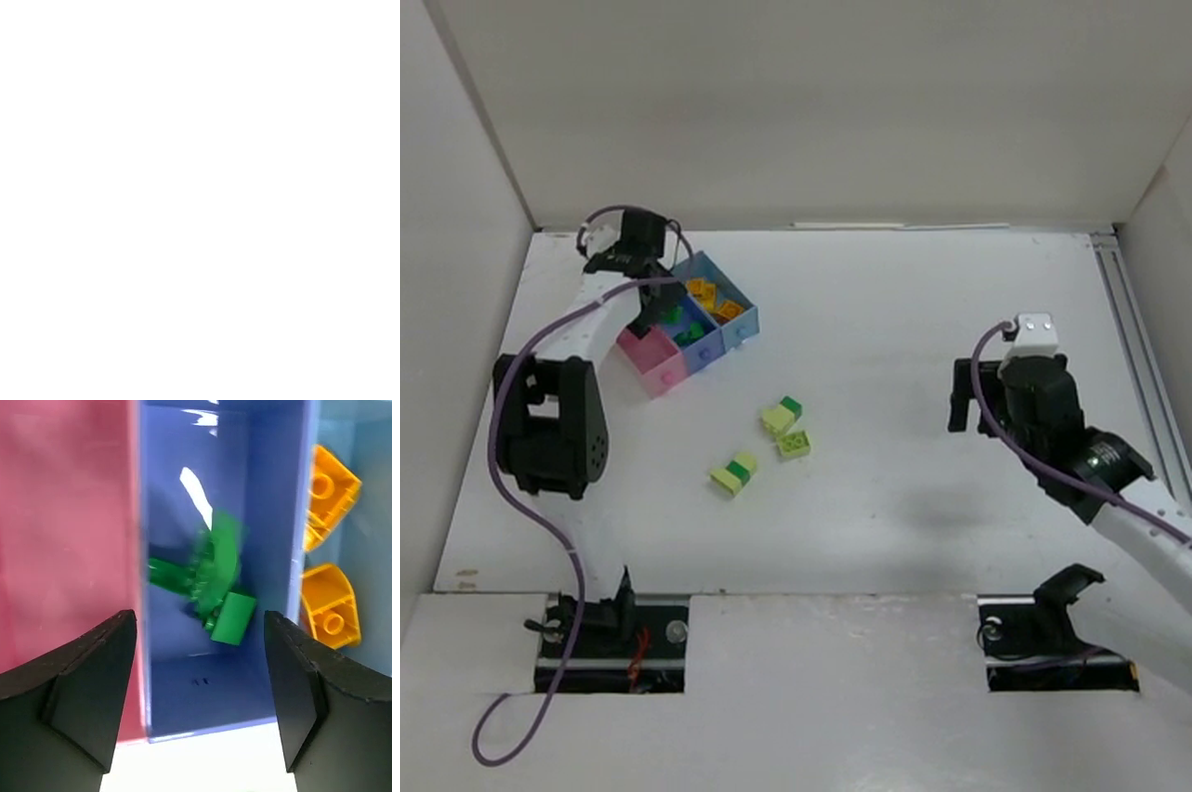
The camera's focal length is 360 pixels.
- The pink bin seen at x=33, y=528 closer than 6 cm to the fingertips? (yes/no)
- no
